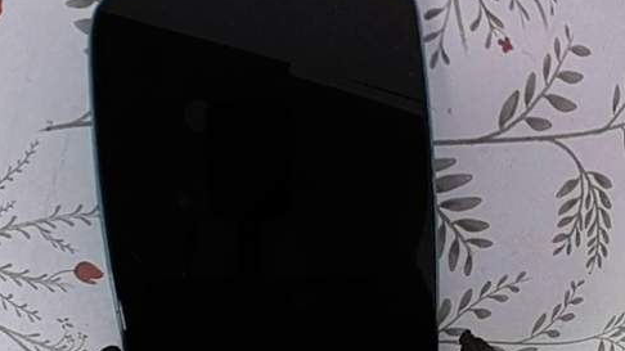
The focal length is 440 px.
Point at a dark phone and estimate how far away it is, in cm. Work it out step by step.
Location: (261, 107)
Endpoints: (104, 223), (433, 206)
Size in pixels = sqrt((433 - 104)**2 + (223 - 206)**2) = 329 px
Actual size ~ 7.3 cm
Depth = focal length * actual size / size in pixels = 440 * 7.3 / 329 = 9.8 cm
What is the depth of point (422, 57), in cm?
9.3
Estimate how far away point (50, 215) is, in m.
0.09
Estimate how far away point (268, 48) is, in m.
0.09
